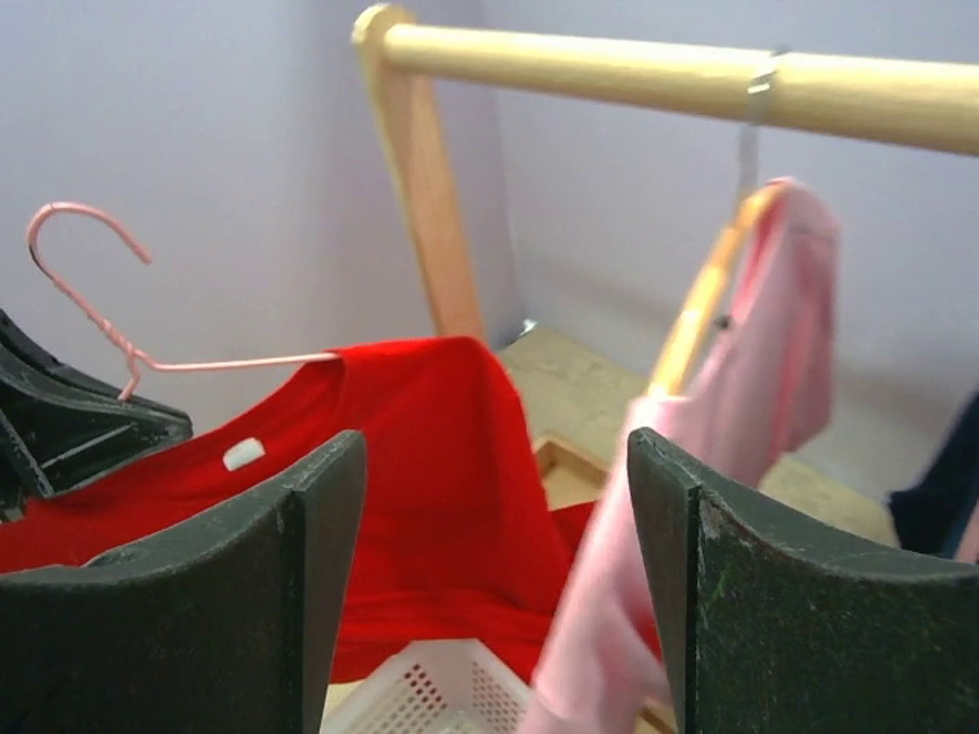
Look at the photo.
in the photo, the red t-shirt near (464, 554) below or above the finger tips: below
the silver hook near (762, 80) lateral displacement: 4.3 inches to the right
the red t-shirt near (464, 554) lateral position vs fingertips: 1.3 inches to the left
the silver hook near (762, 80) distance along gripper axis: 6.6 inches
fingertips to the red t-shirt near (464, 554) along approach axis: 5.6 inches
